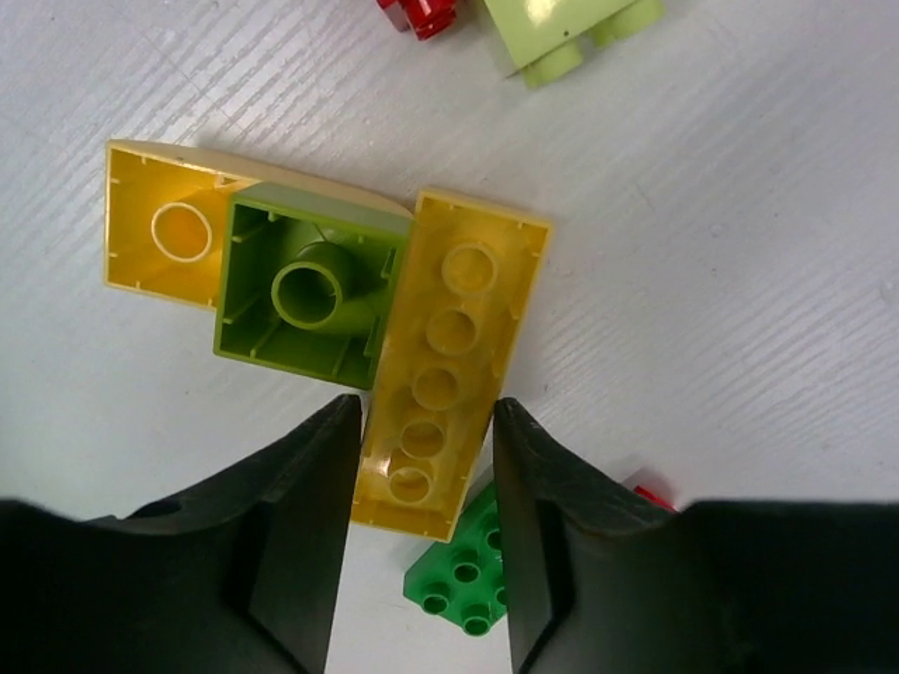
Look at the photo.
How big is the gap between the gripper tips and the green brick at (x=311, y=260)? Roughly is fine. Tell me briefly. 2 in away.
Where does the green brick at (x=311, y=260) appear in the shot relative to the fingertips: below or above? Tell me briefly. In the shot, the green brick at (x=311, y=260) is above the fingertips.
